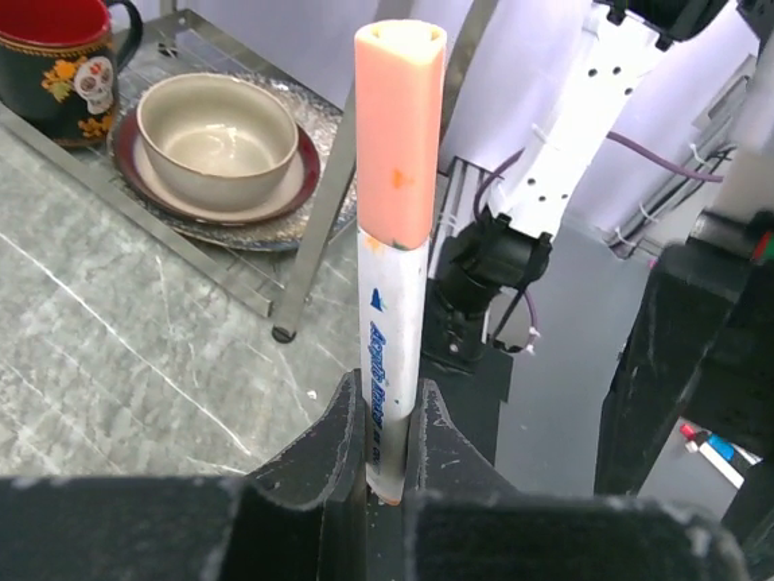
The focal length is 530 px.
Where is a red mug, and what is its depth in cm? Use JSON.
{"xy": [54, 61], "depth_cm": 45.2}
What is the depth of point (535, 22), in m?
0.663
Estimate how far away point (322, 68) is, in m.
0.734
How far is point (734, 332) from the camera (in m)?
0.149
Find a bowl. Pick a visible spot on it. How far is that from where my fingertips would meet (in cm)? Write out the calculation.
Where the fingertips would meet: pixel (398, 389), depth ≈ 14.9 cm
Bowl: pixel (220, 135), depth ≈ 54.8 cm
Forward = object depth − fingertip depth = 54.8 − 14.9 = 39.9 cm
Right of the fingertips ≈ -20.3 cm
Down from the fingertips ≈ -21.8 cm
Distance = √(forward² + right² + down²) = √(39.9² + (-20.3)² + (-21.8)²) = 49.8 cm
